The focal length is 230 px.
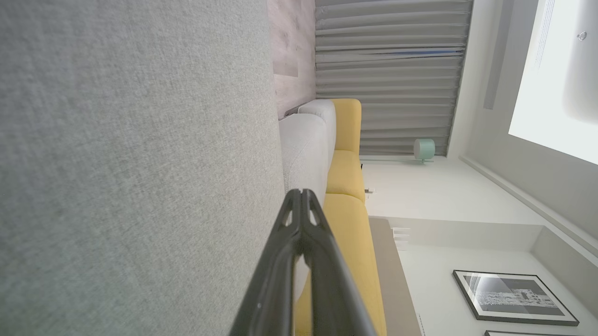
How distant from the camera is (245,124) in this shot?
0.23 meters

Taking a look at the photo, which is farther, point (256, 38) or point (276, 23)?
point (276, 23)

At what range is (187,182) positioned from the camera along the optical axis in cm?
15.1

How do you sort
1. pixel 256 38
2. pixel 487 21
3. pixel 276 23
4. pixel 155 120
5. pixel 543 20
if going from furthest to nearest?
pixel 487 21 → pixel 543 20 → pixel 276 23 → pixel 256 38 → pixel 155 120

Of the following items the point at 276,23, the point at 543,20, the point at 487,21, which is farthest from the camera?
the point at 487,21

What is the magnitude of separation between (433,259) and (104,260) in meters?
2.25

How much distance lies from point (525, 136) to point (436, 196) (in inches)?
46.16

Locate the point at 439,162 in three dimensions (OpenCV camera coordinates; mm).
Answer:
(2094, -232, 3354)

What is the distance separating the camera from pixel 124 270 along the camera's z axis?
0.11 meters

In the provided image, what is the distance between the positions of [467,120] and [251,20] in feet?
13.00

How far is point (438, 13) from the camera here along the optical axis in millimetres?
2885

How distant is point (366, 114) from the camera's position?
351.0 centimetres

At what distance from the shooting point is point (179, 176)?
5.64 inches

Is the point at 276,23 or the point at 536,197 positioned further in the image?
the point at 536,197

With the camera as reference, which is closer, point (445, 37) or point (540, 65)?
point (540, 65)

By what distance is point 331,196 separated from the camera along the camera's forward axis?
174.8cm

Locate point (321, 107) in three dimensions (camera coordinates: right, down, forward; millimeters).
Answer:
(192, -591, 1907)

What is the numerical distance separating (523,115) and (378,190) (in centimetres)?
177.0

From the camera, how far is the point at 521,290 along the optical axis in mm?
1518

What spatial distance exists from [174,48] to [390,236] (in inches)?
74.67

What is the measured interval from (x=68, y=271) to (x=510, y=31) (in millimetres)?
3971

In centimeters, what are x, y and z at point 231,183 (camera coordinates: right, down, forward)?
(-6.0, 0.5, 20.6)

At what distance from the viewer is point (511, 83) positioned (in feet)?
8.32
